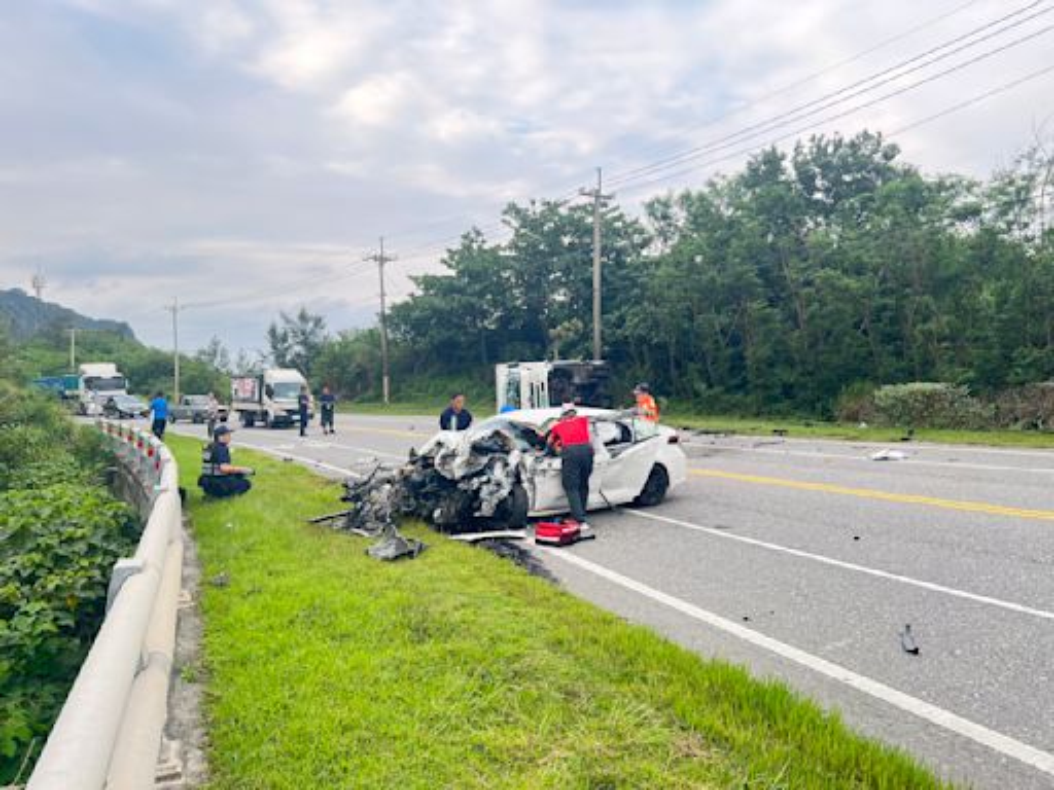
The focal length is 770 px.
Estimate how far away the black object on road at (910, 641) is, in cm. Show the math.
Endpoints: (903, 624), (915, 656)
Physical size ≈ 22.1 cm
Apparent size = √((915 - 903)² + (656 - 624)²) = 34 px
Depth = focal length × physical size / apparent size = 770 × 22.1 / 34 = 500.5 cm
